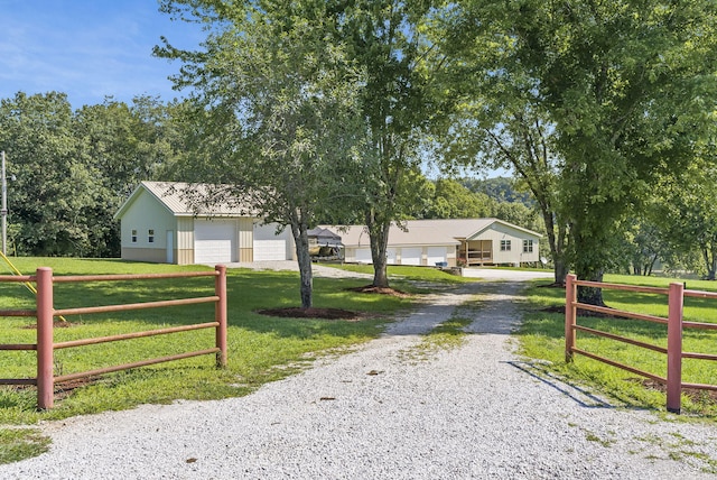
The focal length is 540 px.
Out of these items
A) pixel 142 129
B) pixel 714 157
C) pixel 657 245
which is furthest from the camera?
pixel 657 245

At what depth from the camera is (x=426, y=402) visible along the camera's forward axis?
5473 mm

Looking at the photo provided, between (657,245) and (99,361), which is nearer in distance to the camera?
(99,361)

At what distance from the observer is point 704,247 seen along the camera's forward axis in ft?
109

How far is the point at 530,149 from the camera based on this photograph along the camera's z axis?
2512 cm

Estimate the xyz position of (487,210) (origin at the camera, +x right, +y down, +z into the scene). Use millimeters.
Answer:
(18919, -4341, 78625)

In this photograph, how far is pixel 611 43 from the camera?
1276cm

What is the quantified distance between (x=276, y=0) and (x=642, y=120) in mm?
10609

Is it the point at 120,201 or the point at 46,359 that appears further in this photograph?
the point at 120,201

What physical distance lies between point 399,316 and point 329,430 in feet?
29.6

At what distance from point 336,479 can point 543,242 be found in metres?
70.1

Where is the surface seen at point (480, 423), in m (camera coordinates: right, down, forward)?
(1.08, 1.63, 4.80)

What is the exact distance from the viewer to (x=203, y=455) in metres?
4.04

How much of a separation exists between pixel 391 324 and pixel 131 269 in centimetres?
1660

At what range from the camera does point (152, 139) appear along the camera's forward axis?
4569 centimetres

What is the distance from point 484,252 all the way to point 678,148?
39854 mm

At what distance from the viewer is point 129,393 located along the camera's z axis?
569 cm

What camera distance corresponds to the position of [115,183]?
4394cm

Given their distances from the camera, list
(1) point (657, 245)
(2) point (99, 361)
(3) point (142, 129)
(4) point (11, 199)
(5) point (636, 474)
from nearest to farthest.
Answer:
(5) point (636, 474) < (2) point (99, 361) < (4) point (11, 199) < (3) point (142, 129) < (1) point (657, 245)

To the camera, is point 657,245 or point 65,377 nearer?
point 65,377

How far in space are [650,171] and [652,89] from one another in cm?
232

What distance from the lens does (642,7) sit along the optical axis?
1289 centimetres

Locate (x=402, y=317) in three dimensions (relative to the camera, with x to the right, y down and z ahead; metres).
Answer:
(1.09, 1.92, 13.29)
